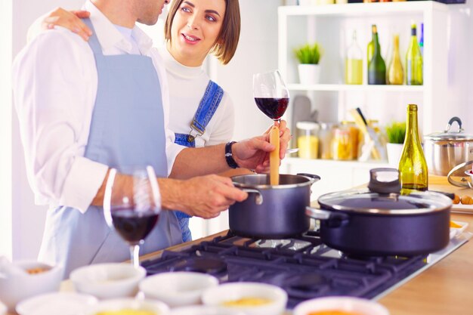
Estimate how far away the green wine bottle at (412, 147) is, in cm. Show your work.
Endpoints: (409, 104), (414, 189)
Actual span ≈ 23.0 cm
Apparent span = √((414 − 409)² + (189 − 104)²) = 85 px
Focal length ≈ 1010 px
Depth = focal length × actual span ÷ apparent span = 1010 × 23.0 ÷ 85 = 273.3 cm
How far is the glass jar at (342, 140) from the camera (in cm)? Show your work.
Endpoints: (341, 125), (341, 160)
Actual span ≈ 16.5 cm
Apparent span = 160 − 125 = 35 px
Depth = focal length × actual span ÷ apparent span = 1010 × 16.5 ÷ 35 = 476.1 cm
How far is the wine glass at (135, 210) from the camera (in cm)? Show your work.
Endpoints: (137, 166), (137, 267)
Actual span ≈ 17.8 cm
Apparent span = 267 − 166 = 101 px
Depth = focal length × actual span ÷ apparent span = 1010 × 17.8 ÷ 101 = 178.0 cm
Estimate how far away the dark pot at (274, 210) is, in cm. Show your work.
Endpoints: (231, 178), (320, 178)
Actual span ≈ 18.5 cm
Apparent span = 320 − 231 = 89 px
Depth = focal length × actual span ÷ apparent span = 1010 × 18.5 ÷ 89 = 209.9 cm
